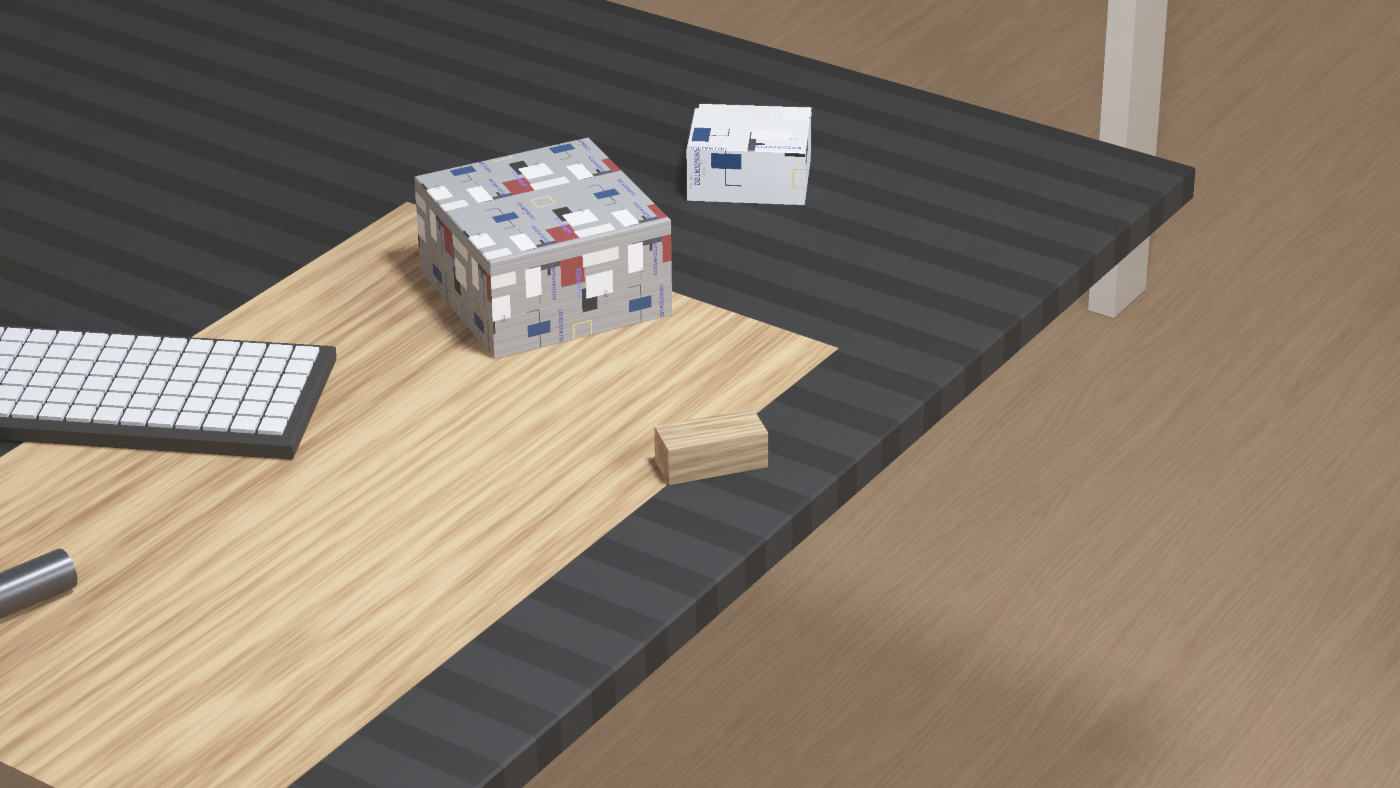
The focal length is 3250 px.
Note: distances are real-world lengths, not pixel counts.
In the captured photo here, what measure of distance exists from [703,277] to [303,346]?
12.09 inches

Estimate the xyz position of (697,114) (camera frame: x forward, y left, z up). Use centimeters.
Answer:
(251.3, 0.2, 21.6)

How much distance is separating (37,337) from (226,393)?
162 millimetres

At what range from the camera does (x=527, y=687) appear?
6.447ft

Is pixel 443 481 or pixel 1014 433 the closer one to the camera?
pixel 443 481

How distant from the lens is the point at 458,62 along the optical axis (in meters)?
2.698

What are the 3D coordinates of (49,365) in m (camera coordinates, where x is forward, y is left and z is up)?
(2.255, 0.451, 0.020)

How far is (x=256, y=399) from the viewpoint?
87.21 inches

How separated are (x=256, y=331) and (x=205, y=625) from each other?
359 millimetres

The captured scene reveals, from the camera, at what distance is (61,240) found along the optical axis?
2.443 metres

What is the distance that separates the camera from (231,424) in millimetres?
2194

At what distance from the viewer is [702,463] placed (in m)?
2.152

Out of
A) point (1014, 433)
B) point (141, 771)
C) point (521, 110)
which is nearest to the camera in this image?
point (141, 771)

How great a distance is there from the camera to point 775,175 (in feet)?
8.104

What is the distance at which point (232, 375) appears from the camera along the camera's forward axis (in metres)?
2.242

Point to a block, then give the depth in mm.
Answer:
(711, 446), 2147 mm

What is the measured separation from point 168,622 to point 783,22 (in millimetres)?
2878

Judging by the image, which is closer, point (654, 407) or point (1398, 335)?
point (654, 407)
